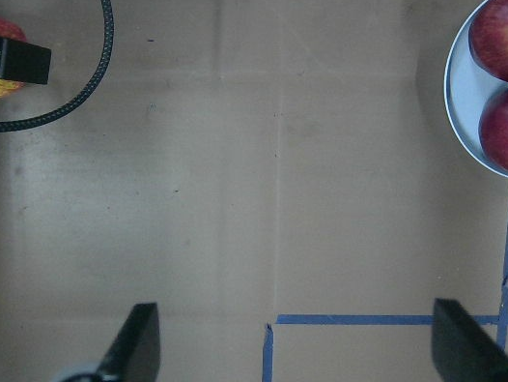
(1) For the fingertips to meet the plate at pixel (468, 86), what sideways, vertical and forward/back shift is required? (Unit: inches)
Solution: 7.0 inches to the right, 3.6 inches up, 10.4 inches forward
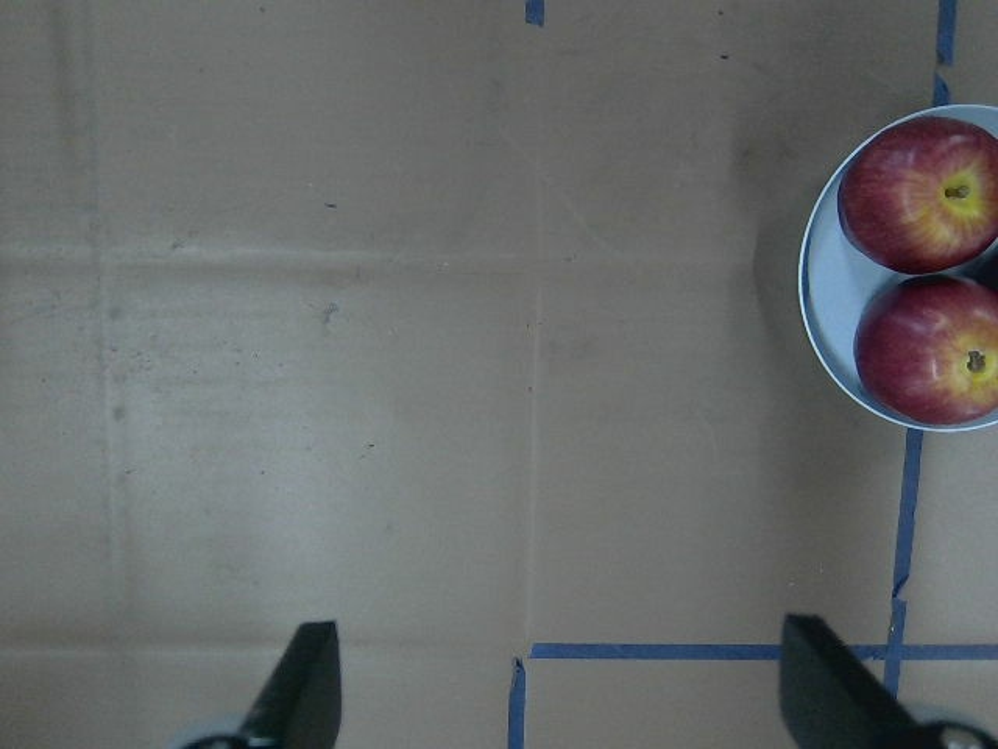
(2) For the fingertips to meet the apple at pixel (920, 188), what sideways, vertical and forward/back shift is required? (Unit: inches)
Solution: 7.5 inches to the right, 5.1 inches up, 8.2 inches forward
